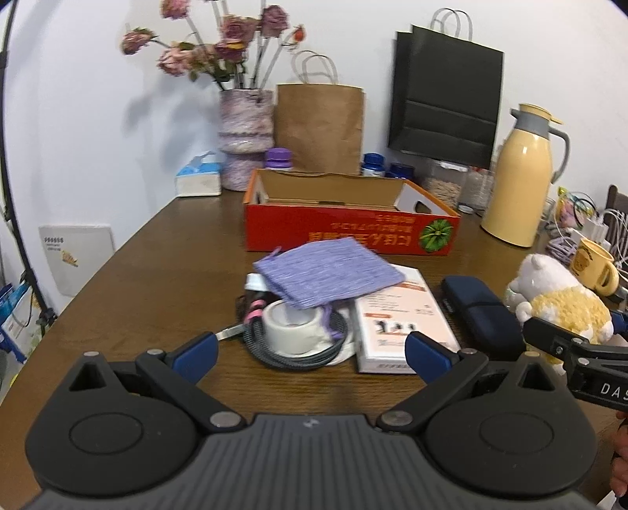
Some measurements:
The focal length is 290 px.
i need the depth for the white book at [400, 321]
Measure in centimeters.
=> Around 25.8 cm.
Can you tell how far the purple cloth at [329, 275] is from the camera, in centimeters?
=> Around 28.6 cm.
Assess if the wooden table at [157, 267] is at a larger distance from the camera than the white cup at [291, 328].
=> Yes.
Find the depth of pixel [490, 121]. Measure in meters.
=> Around 0.562 m.
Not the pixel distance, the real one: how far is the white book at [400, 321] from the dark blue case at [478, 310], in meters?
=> Around 0.102 m.
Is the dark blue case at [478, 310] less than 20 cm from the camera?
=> No.
